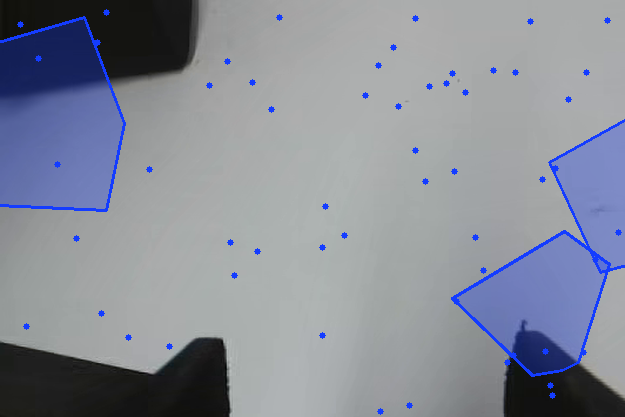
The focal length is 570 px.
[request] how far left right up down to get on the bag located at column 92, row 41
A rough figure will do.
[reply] Go 173 millimetres to the left and 47 millimetres up.
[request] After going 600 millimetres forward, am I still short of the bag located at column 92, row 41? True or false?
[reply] False
